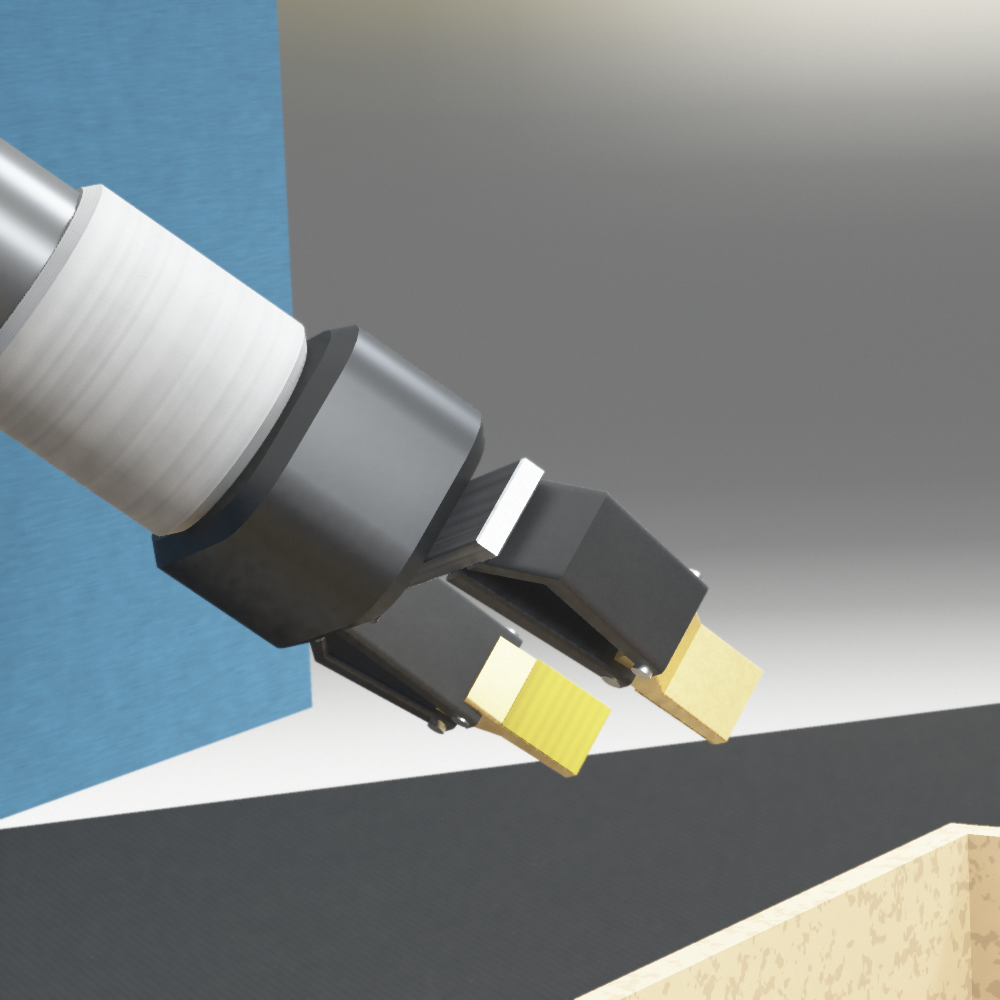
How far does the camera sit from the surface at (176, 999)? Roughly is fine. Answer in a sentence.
From the viewpoint of this photo, the surface at (176, 999) is 14 feet away.
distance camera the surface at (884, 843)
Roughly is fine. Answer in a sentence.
From where the picture was taken, the surface at (884, 843) is about 16 feet away.
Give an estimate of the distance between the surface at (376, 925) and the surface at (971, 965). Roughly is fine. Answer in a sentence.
The surface at (971, 965) lies at a distance from the surface at (376, 925) of about 13 feet.
